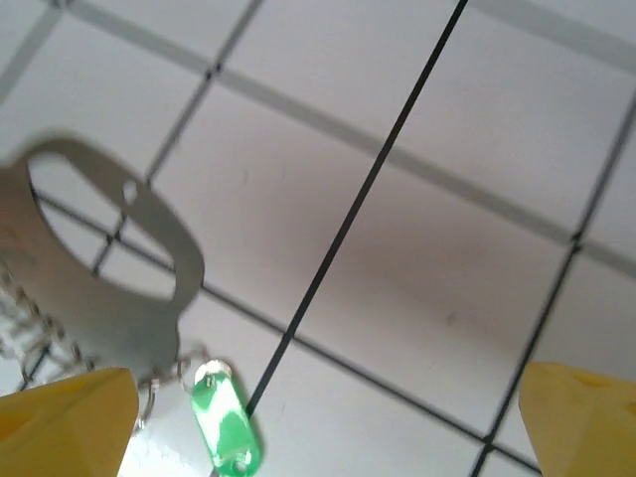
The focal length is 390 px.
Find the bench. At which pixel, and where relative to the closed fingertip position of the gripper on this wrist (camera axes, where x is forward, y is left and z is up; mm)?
(397, 258), offset (92, -36, 27)

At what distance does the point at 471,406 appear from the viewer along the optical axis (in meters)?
0.17

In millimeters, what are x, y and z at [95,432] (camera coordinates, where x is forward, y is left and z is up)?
(78, 44, -38)

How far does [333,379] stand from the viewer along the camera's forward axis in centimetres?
17.8

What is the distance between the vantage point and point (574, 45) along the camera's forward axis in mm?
199

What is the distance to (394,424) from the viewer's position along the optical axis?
0.17 meters

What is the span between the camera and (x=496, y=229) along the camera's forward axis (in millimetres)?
185

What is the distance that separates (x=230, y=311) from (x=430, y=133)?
131mm

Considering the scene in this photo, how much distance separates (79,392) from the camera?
7.8 centimetres

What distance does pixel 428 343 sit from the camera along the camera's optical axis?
0.18 m

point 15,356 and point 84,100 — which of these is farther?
point 84,100

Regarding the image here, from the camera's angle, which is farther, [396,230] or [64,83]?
[64,83]

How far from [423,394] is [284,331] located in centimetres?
6.9

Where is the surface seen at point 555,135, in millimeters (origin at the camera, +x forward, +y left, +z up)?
(191, -117, 53)

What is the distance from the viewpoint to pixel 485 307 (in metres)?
0.18

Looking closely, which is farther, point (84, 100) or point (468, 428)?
point (84, 100)

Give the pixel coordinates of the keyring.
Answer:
[164, 234]

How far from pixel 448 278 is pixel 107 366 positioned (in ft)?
0.54

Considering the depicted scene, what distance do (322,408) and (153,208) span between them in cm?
12.6
